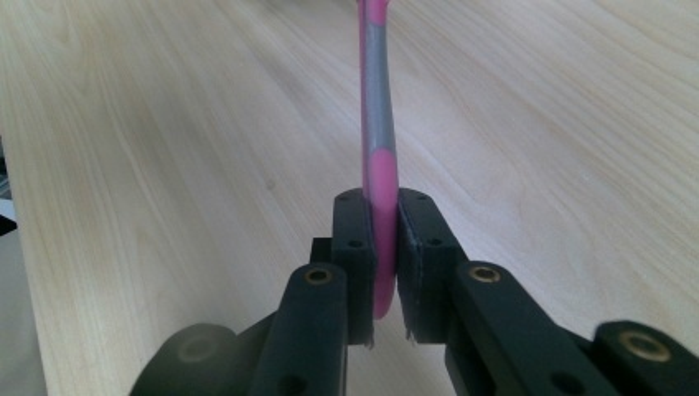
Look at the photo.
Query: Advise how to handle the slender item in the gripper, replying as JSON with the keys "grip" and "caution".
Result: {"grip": "Keep the jaws closed on both sides of its end with light, steady pressure", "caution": "Move slowly so it does not tilt or slip out"}
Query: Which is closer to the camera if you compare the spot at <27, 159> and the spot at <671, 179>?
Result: spot at <671, 179>
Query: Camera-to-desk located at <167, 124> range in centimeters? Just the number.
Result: 23.7
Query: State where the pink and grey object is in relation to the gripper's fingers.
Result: Between the two fingers
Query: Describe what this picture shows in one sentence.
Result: A black two-fingered gripper holds a slender pink and grey object above a light wood-grain surface.
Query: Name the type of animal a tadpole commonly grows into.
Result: A frog or toad
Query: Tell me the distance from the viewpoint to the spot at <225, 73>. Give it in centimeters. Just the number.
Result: 24.6
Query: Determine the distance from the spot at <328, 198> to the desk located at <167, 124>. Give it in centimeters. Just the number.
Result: 12.8
